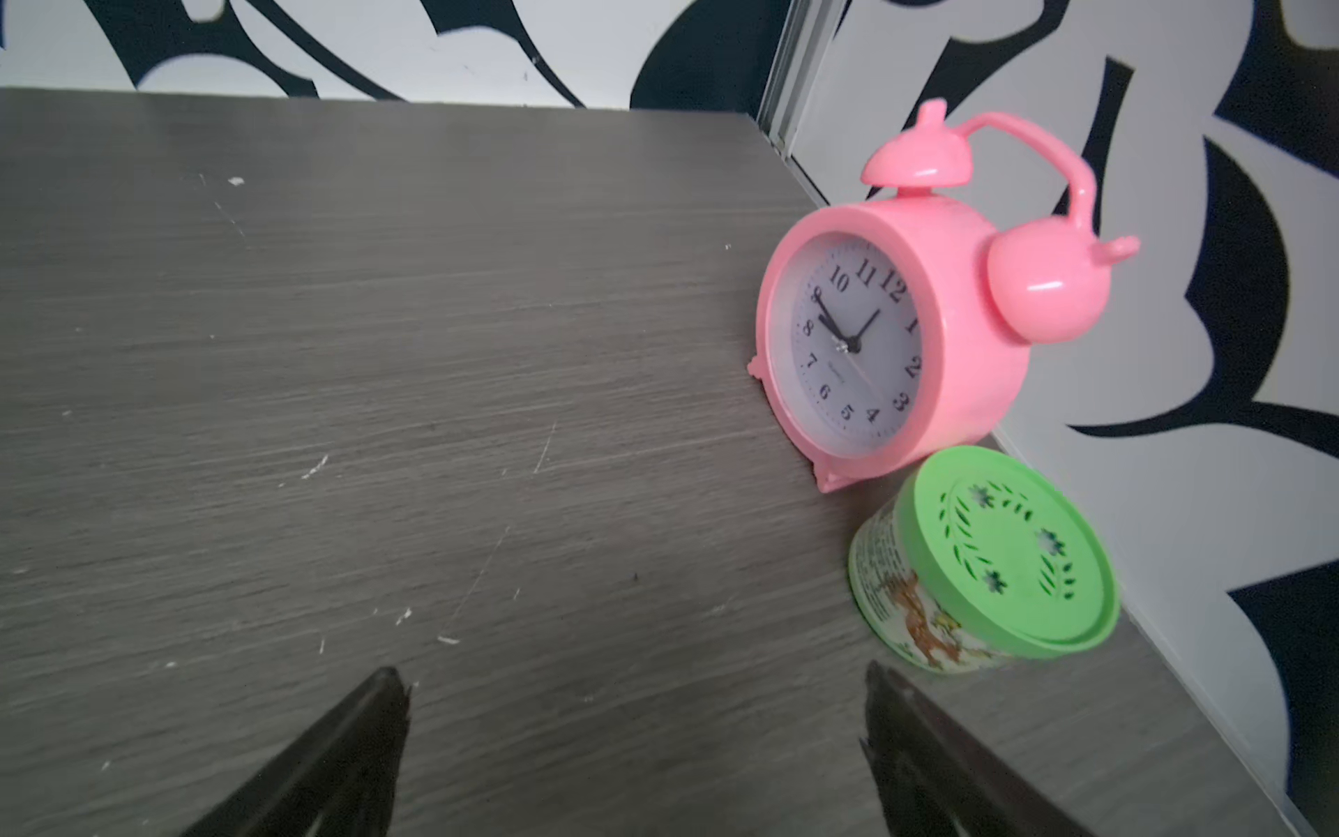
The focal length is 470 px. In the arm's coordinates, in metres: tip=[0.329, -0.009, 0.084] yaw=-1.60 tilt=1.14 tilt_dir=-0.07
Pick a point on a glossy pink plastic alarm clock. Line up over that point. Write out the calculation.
Glossy pink plastic alarm clock: pixel (892, 341)
Spot straight below the gripper: (630, 739)
Offset right in the image ≈ 0.097 m
Offset up in the image ≈ 0.121 m
Image right, in the arm's axes = (cos(yaw), sin(yaw)) = (cos(-1.60), sin(-1.60)) = (-0.029, -1.000)
Image up, in the arm's axes = (-sin(yaw), cos(yaw)) = (1.000, -0.029)
Move = offset right × image right + offset up × image up = 0.097 × (-0.029, -1.000) + 0.121 × (1.000, -0.029) = (0.118, -0.101) m
Target = tip + move = (0.329, -0.009) + (0.118, -0.101) = (0.447, -0.110) m
Length of the move = √(0.118² + (-0.101)²) = 0.155 m
Lined up before the move (within 0.02 m)? 0.155 ≥ 0.02, so no
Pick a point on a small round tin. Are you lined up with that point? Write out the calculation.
Small round tin: pixel (999, 565)
Spot straight below the gripper: (630, 739)
Offset right in the image ≈ 0.119 m
Offset up in the image ≈ 0.043 m
Image right, in the arm's axes = (cos(yaw), sin(yaw)) = (cos(-1.60), sin(-1.60)) = (-0.029, -1.000)
Image up, in the arm's axes = (-sin(yaw), cos(yaw)) = (1.000, -0.029)
Move = offset right × image right + offset up × image up = 0.119 × (-0.029, -1.000) + 0.043 × (1.000, -0.029) = (0.040, -0.120) m
Target = tip + move = (0.329, -0.009) + (0.040, -0.120) = (0.369, -0.129) m
Length of the move = √(0.040² + (-0.120)²) = 0.126 m
Lined up (within 0.02 m)? 0.126 ≥ 0.02, so no
